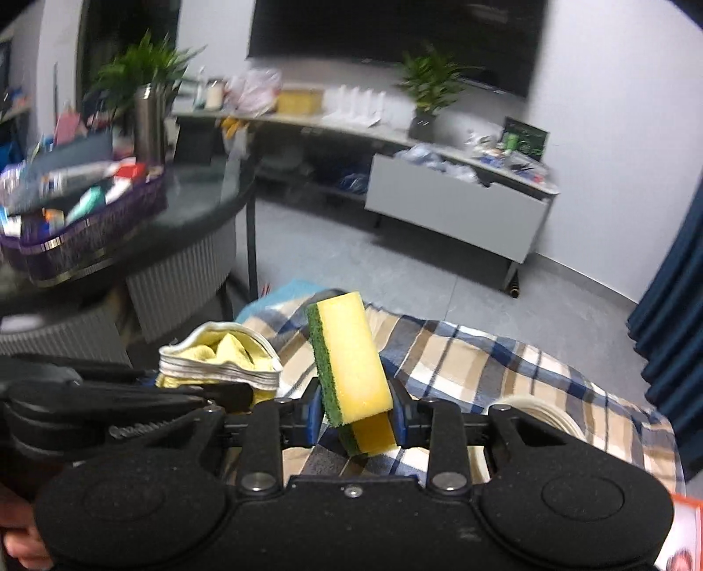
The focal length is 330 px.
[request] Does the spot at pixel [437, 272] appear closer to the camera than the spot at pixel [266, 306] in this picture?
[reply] no
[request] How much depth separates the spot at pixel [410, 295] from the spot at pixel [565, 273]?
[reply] 25.8 centimetres
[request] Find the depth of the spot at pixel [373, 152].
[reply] 110.0 centimetres
